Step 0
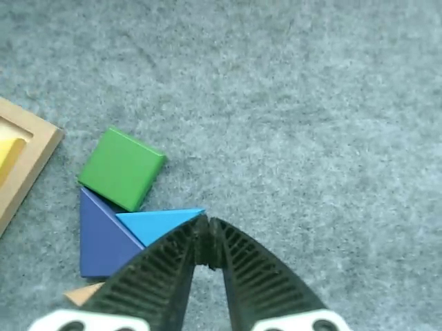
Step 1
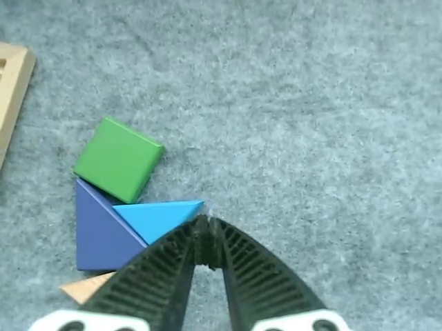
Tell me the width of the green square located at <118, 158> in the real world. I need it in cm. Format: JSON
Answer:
{"result_cm": 4}
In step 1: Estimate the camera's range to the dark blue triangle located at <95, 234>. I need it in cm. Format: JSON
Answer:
{"result_cm": 16}
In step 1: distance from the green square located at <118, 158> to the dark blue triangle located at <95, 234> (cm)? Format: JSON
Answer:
{"result_cm": 4}
